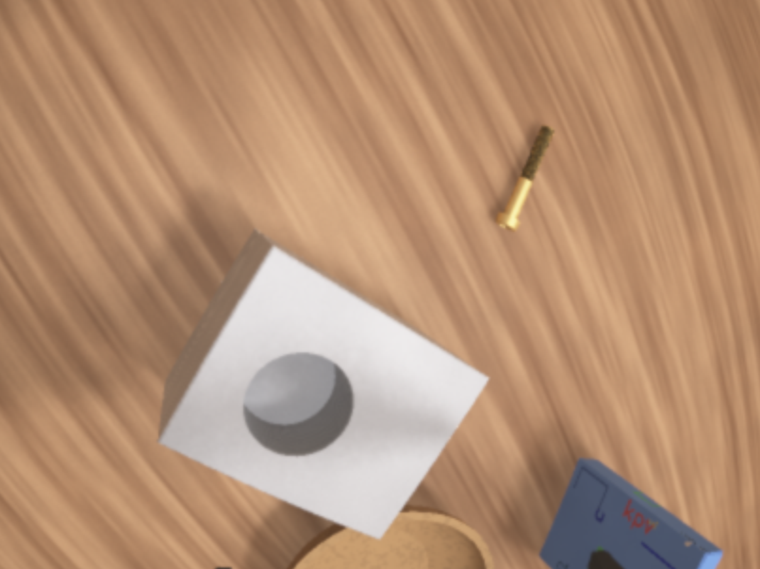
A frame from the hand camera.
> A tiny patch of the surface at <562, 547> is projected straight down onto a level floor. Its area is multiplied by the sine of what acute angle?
0 degrees.
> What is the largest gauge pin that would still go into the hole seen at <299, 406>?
3 centimetres.
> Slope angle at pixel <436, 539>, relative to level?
35 degrees.
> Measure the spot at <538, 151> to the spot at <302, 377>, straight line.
10 centimetres.
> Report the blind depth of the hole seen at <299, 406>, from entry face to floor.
2 centimetres.
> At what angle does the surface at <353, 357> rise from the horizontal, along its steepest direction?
0 degrees.
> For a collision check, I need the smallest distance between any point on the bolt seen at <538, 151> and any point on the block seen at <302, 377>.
4 centimetres.
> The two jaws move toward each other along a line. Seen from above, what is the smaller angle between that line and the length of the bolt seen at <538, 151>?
63 degrees.
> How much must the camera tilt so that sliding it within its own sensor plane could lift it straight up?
70 degrees.
